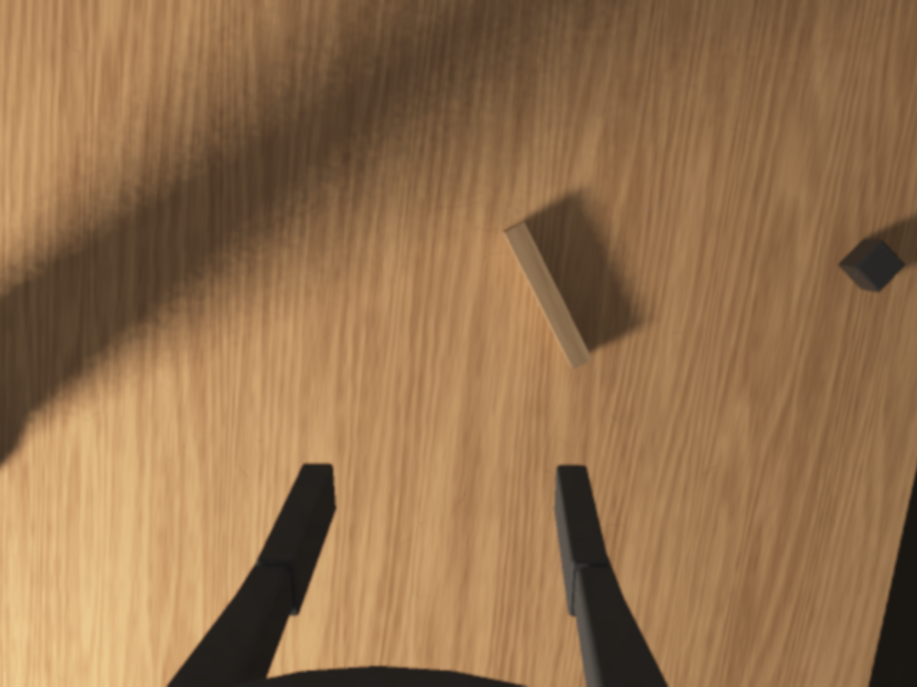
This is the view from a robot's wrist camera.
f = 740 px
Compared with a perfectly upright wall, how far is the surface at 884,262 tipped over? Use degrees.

Roughly 90 deg.

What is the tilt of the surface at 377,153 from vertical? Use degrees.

Roughly 90 deg.

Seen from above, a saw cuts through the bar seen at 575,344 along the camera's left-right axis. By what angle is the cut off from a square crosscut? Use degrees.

Roughly 23 deg.

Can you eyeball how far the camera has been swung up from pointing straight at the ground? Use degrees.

Roughly 10 deg.

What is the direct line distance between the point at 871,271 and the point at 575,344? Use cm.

Roughly 17.6 centimeters.

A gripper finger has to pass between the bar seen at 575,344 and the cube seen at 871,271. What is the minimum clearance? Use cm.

Roughly 16.0 centimeters.

